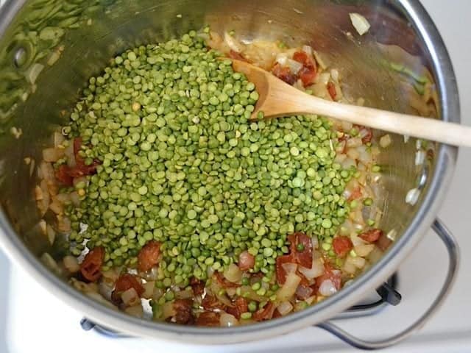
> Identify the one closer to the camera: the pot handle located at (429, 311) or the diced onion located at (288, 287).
the pot handle
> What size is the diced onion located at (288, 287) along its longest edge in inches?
0.8 inches
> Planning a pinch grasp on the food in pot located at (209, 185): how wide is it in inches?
8.8 inches
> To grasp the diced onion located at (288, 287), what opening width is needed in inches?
0.4 inches
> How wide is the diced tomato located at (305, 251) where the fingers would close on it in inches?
0.6 inches
